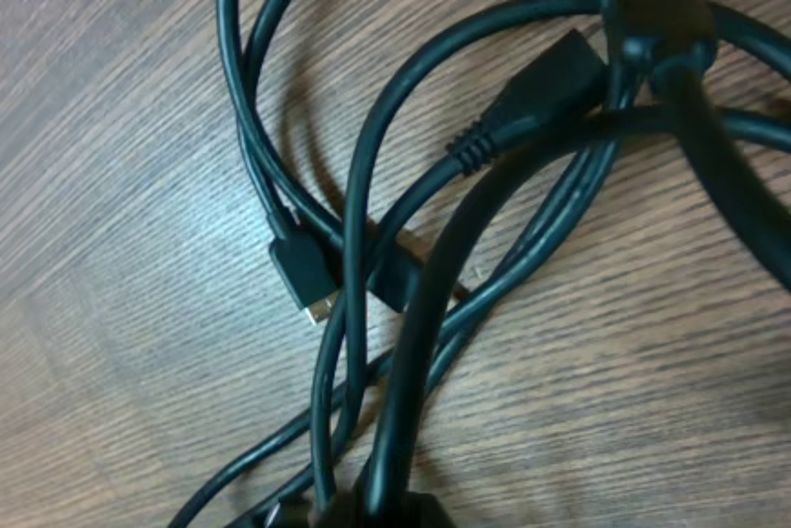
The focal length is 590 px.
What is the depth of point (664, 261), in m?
0.14
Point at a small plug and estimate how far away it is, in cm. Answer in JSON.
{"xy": [295, 252], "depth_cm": 16.8}
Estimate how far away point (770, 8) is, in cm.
11.8
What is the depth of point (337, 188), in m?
0.17
